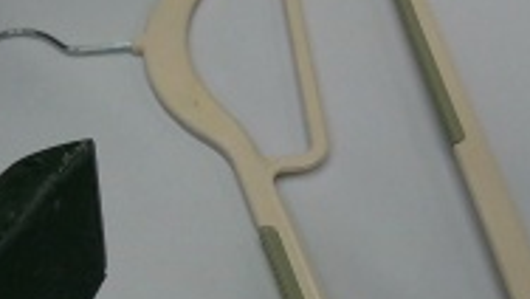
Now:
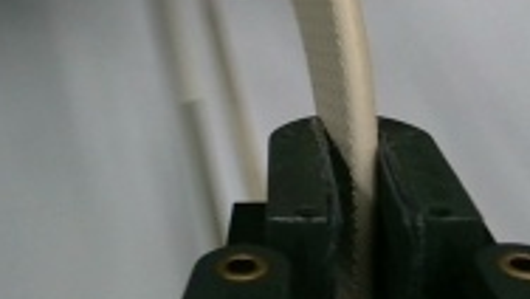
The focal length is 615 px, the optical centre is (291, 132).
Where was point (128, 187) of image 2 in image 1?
out of view
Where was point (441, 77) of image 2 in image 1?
[111, 7]
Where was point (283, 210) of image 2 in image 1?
on the gripper
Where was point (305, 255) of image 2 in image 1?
on the gripper
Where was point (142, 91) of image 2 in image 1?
out of view
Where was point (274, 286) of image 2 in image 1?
on the gripper
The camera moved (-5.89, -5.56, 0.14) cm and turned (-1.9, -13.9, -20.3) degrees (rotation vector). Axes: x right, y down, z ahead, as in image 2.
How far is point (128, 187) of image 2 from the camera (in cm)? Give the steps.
Match in image 1: out of view, so can't triangulate
Depth by eye ≈ 25.2 cm
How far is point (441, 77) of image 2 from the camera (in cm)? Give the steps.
Match in image 1: (111, 7)
Lens distortion: small
With the camera's turn undone = (111, 7) rotated by (1.9, 13.9, 20.3) degrees = (317, -38)
Disparity in x = 317 - 441 = -124 px
Pixels from centre = 317 - 291 = 26 px
Depth = (focal length × move right - pixels from centre × move ahead) / disparity = (615 × (-5.89) - 26 × 0.14) / (-124) = (-3622.35 - 3.64) / (-124) = -3625.99 / (-124) = 29.2 cm
